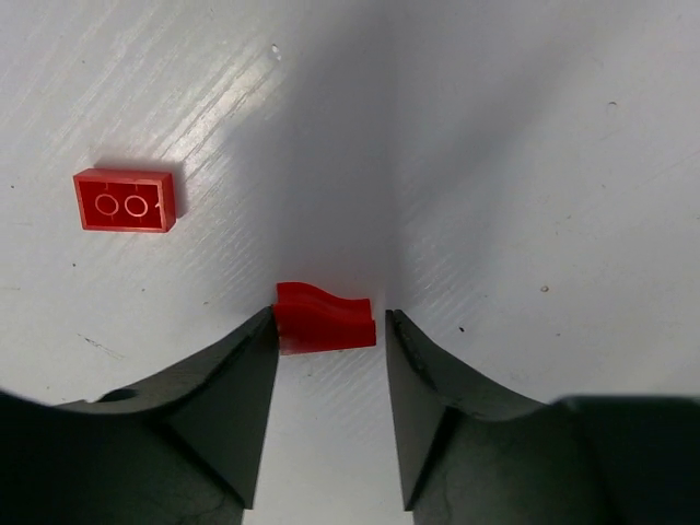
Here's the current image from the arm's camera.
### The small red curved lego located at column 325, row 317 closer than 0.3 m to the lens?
Yes.

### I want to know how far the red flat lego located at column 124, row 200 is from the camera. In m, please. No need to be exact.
0.12 m.

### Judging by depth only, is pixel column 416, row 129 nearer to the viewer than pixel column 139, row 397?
No.

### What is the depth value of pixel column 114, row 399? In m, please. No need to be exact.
0.07 m.

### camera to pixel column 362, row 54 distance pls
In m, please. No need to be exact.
0.12 m.

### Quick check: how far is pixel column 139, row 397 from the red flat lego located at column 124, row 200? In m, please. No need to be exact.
0.07 m.

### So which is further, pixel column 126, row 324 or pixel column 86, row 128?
Pixel column 126, row 324.

